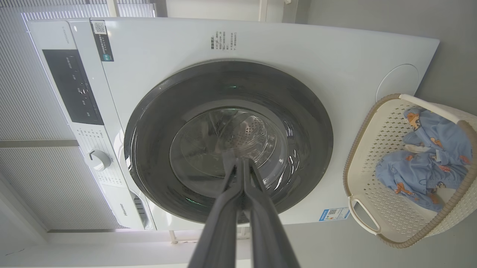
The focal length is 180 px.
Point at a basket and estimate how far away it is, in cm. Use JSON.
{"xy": [406, 222], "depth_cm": 38.6}
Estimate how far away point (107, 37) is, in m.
0.299
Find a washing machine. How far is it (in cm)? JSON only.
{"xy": [184, 89], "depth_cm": 31.5}
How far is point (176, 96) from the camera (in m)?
0.323
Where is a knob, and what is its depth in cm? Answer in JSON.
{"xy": [97, 158], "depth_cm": 41.2}
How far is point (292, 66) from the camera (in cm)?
35.1
